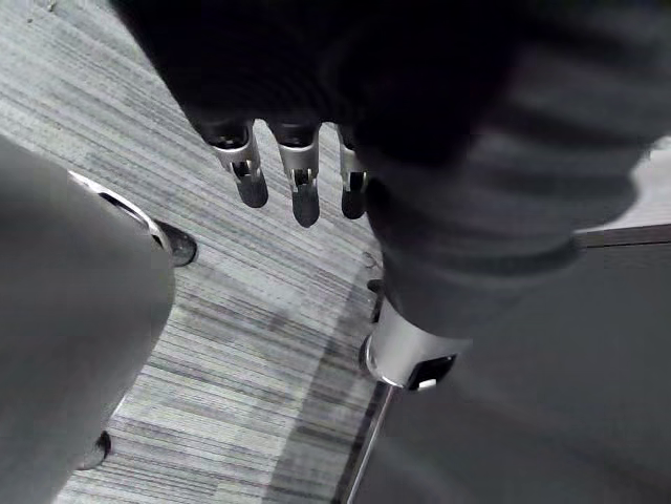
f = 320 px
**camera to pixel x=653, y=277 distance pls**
Depth: 20.5 cm.

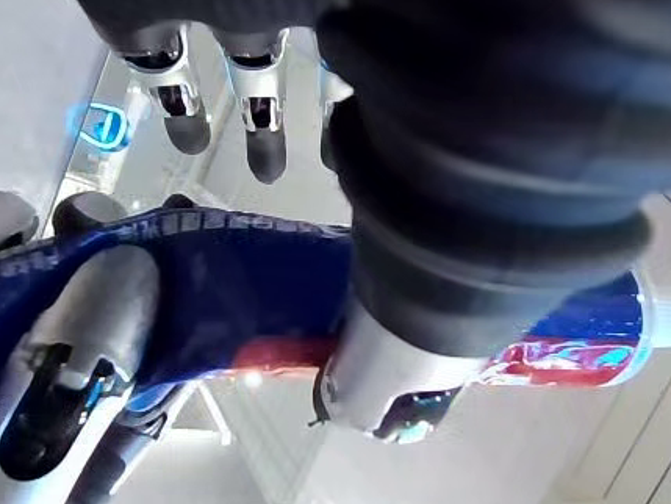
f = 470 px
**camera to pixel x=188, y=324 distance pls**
Depth: 11.5 cm.

